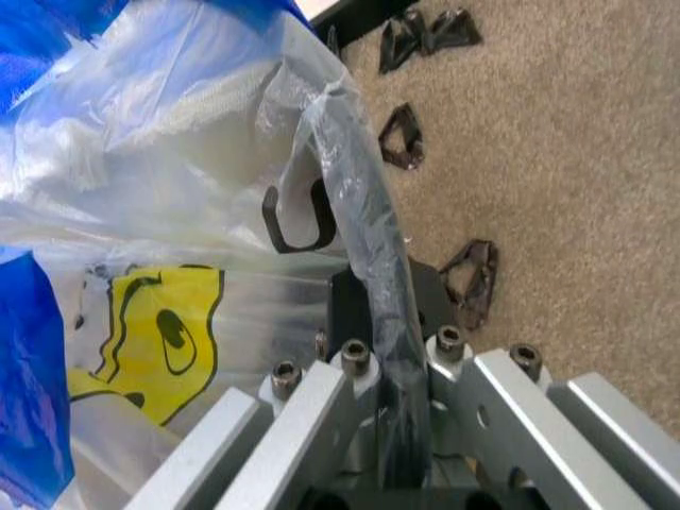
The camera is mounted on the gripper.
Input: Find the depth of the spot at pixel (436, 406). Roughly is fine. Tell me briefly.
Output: In camera coordinates, the spot at pixel (436, 406) has a depth of 9 centimetres.
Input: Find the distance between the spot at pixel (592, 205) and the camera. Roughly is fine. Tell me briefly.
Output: Measured from the camera, the spot at pixel (592, 205) is 30 centimetres away.
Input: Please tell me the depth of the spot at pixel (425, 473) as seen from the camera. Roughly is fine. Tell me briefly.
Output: Seen from the camera, the spot at pixel (425, 473) lies at a depth of 9 centimetres.
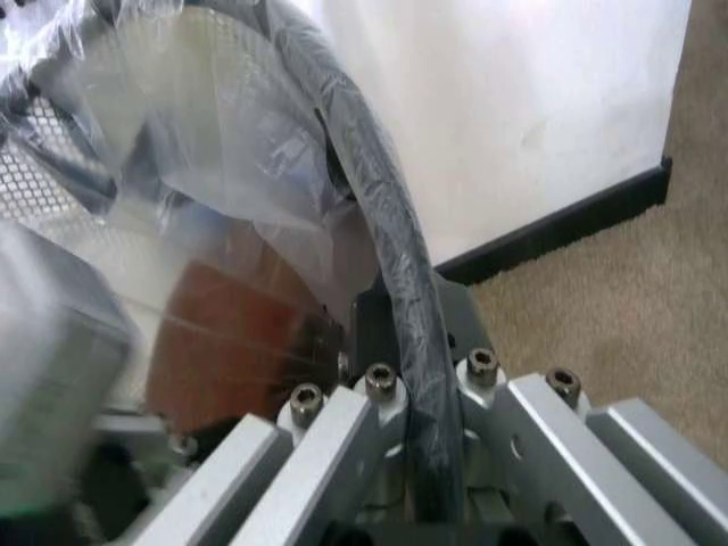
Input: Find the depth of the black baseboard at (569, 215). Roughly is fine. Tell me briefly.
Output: In camera coordinates, the black baseboard at (569, 215) has a depth of 52 centimetres.
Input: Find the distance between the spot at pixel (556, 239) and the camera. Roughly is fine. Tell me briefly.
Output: Measured from the camera, the spot at pixel (556, 239) is 53 centimetres away.
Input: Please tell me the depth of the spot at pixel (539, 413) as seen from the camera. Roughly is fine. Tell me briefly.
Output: Seen from the camera, the spot at pixel (539, 413) lies at a depth of 7 centimetres.
